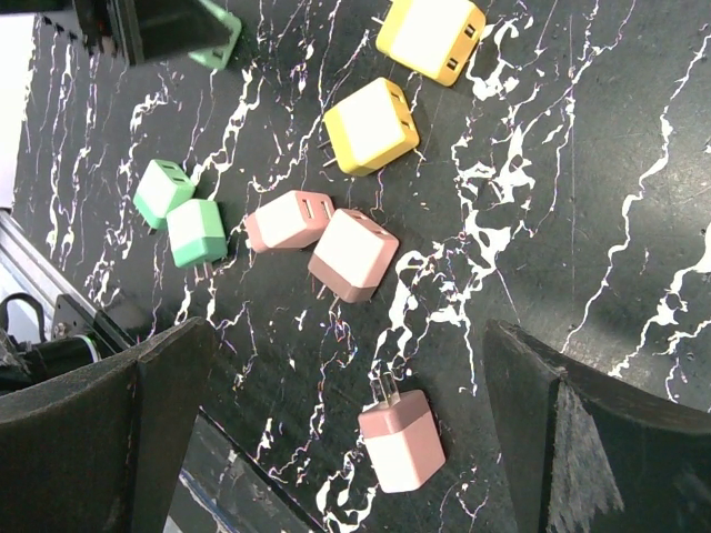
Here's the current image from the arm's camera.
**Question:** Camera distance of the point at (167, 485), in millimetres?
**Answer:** 118 millimetres

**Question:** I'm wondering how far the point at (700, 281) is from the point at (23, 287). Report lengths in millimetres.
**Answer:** 728 millimetres

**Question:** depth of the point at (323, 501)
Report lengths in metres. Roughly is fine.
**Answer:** 0.34 metres

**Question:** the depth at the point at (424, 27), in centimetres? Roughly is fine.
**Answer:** 25 centimetres

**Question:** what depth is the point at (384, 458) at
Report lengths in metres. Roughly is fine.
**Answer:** 0.26 metres

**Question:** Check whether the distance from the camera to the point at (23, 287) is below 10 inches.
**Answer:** no

